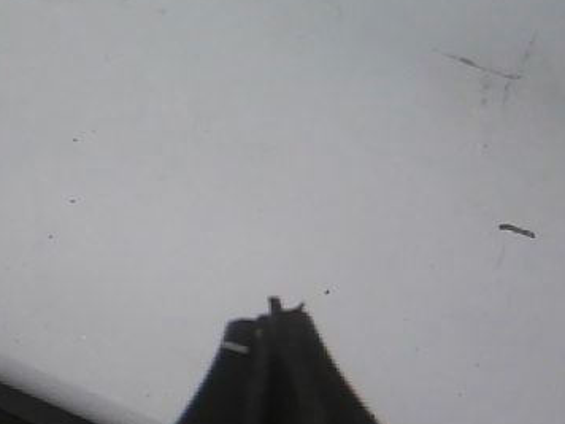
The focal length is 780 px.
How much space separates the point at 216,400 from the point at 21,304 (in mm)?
260

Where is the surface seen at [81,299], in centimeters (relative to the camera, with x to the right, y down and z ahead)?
(-8.4, 3.7, 32.9)

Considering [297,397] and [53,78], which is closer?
[297,397]

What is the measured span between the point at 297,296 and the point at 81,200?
0.103 m

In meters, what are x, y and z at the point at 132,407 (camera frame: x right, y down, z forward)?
(-0.060, 0.078, 0.318)

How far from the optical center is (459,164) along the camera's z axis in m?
0.354

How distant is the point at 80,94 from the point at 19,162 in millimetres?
42

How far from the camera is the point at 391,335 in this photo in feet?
1.085

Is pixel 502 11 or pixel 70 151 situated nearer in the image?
pixel 70 151

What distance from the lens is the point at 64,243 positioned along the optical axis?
1.101ft

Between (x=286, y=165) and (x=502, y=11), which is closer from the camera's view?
(x=286, y=165)

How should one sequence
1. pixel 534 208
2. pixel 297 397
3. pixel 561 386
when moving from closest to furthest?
pixel 297 397 → pixel 561 386 → pixel 534 208

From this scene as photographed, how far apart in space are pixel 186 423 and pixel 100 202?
0.267 metres

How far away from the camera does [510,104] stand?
1.190ft

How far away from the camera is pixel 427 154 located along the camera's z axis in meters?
0.354

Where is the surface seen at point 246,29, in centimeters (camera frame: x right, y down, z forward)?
(-1.7, -8.7, 37.0)

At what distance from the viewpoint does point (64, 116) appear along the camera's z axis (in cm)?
35.3

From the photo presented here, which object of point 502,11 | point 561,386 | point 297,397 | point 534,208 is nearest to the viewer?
point 297,397

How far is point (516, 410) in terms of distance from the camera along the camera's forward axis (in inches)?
12.77

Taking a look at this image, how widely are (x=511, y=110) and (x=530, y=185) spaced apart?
36mm

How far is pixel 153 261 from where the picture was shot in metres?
0.335

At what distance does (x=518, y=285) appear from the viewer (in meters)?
0.339

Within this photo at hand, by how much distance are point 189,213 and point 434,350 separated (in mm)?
118
